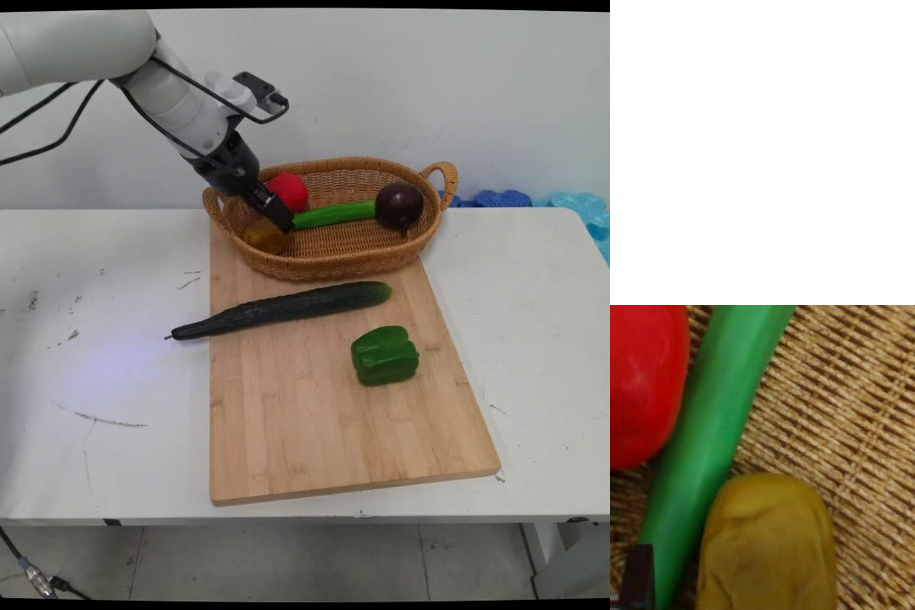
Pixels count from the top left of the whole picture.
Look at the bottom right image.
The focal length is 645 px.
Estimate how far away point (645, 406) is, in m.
0.217
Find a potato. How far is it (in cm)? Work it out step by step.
Location: (765, 565)
Opposite edges: (698, 567), (836, 572)
Size in pixels = √((836 - 698)² + (572 - 567)²) = 138 px
Physical size ≈ 4.5 cm
Depth = focal length × physical size / size in pixels = 645 × 4.5 / 138 = 21.0 cm
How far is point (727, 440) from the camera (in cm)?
25.2
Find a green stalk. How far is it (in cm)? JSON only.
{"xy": [723, 403], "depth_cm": 25.2}
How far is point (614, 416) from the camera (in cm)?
21.6
